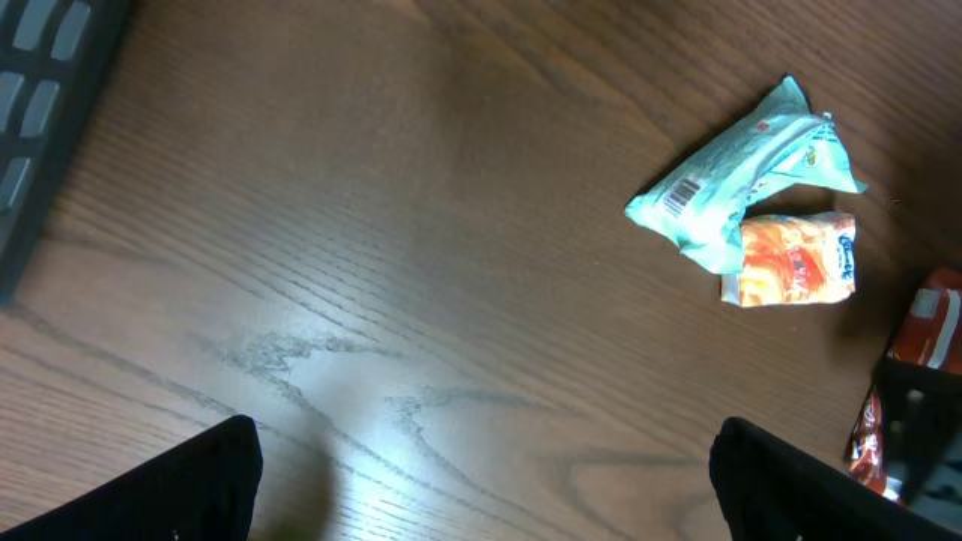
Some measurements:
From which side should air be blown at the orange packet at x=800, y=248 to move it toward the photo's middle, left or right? Right.
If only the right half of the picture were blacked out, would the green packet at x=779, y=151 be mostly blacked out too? Yes.
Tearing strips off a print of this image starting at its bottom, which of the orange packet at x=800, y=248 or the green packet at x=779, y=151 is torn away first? The orange packet.
